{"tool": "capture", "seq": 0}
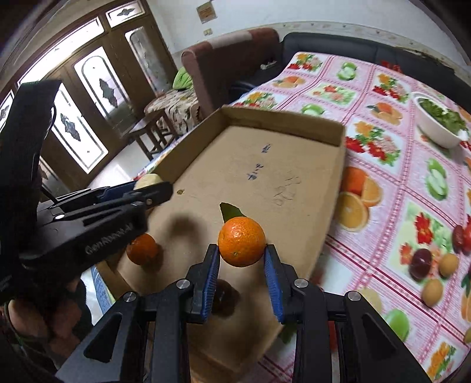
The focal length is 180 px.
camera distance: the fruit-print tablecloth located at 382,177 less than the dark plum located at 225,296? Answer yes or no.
No.
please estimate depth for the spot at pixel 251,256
111 mm.
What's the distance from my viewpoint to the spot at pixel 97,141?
2059 mm.
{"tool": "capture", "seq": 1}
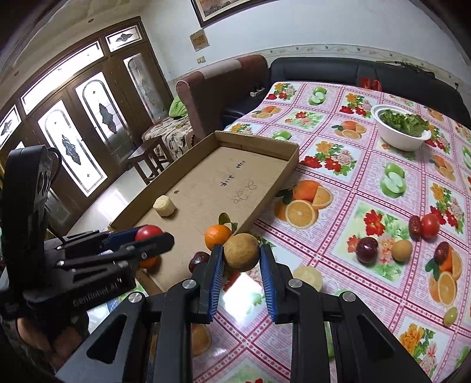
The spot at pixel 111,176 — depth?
2479 mm.
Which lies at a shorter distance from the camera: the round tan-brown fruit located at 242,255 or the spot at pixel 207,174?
The round tan-brown fruit located at 242,255.
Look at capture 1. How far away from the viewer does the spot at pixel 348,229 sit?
195 mm.
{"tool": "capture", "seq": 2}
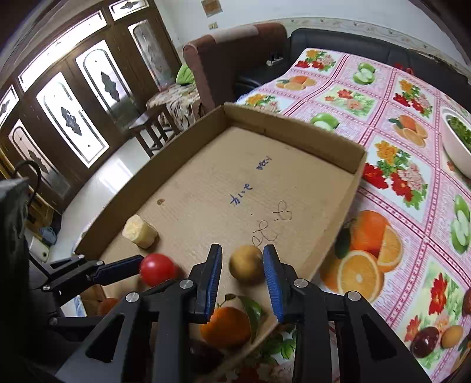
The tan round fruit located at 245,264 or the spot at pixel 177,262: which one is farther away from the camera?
The spot at pixel 177,262.
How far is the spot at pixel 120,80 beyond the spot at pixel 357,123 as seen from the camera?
1601 mm.
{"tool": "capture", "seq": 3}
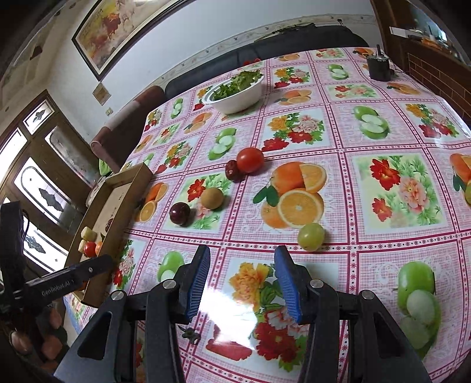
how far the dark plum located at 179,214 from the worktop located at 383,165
245 mm.
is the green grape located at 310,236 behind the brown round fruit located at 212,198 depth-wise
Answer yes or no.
No.
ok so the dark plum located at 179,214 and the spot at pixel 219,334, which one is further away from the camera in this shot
The dark plum located at 179,214.
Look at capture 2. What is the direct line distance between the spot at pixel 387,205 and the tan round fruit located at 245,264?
153 mm.
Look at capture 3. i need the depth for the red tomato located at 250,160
214 mm.
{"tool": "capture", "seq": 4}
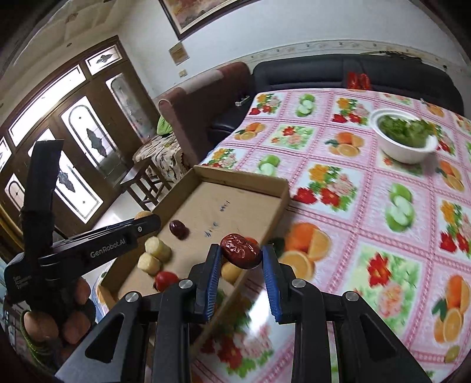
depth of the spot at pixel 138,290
234 mm.
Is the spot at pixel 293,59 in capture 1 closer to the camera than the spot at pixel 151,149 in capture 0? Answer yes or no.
Yes.
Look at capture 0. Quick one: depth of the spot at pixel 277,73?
1139 mm.
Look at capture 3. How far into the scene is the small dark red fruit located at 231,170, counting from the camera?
225 mm.
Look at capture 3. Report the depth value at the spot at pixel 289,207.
176 mm.
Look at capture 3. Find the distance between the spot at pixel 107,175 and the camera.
2064 mm.
